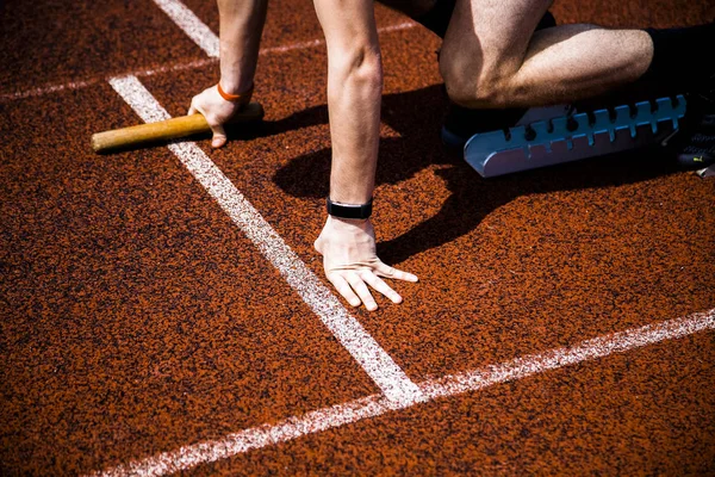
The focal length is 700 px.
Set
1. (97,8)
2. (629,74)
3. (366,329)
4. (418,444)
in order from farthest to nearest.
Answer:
(97,8) → (629,74) → (366,329) → (418,444)

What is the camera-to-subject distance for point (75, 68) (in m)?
3.77

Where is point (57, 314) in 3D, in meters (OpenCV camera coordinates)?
(-1.02, 0.26, 2.38)

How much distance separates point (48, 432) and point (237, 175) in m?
1.37

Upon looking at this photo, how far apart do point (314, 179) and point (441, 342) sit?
41.4 inches

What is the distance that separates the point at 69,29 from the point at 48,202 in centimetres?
171

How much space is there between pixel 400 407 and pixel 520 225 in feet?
3.44

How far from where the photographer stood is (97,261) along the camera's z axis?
259cm

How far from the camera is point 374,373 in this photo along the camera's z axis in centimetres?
217

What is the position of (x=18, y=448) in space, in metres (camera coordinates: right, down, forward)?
(-0.94, 0.59, 1.95)

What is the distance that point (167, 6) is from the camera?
442 cm

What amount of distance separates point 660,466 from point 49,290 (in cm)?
205

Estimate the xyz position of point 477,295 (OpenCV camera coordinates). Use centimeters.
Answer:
(42, 20, 247)

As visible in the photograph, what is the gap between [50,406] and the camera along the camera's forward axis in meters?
2.07

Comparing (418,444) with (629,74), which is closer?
(418,444)

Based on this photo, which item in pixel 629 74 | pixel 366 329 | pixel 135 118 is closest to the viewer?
pixel 366 329

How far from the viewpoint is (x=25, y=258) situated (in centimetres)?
261

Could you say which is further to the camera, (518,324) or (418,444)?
(518,324)

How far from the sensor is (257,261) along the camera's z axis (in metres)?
2.60

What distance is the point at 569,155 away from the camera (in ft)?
10.2

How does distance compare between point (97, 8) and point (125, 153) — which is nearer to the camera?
point (125, 153)

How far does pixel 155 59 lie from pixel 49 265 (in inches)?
66.3

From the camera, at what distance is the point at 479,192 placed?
2973 millimetres
